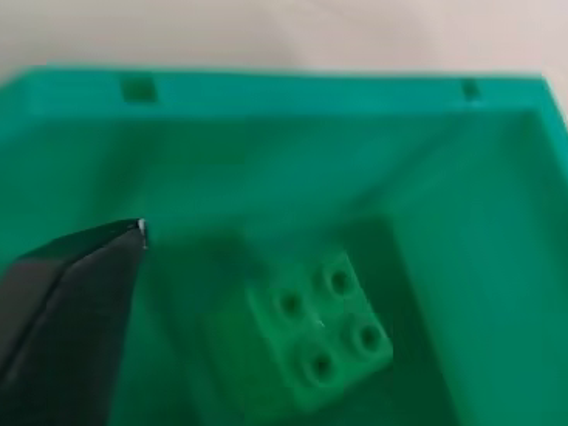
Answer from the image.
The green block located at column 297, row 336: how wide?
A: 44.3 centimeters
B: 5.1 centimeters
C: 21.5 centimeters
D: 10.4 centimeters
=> B: 5.1 centimeters
